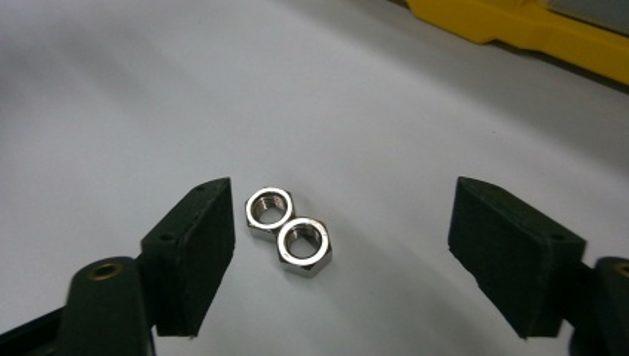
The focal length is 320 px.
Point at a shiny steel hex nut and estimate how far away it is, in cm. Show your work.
Location: (272, 198)
Endpoints: (269, 187), (269, 241)
Size in pixels = 241 - 187 = 54 px
True size: about 2.3 cm
Distance from the camera = focal length * true size / size in pixels = 320 * 2.3 / 54 = 13.6 cm
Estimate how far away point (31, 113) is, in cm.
19.5
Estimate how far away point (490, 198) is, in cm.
8.2
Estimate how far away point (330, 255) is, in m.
0.128
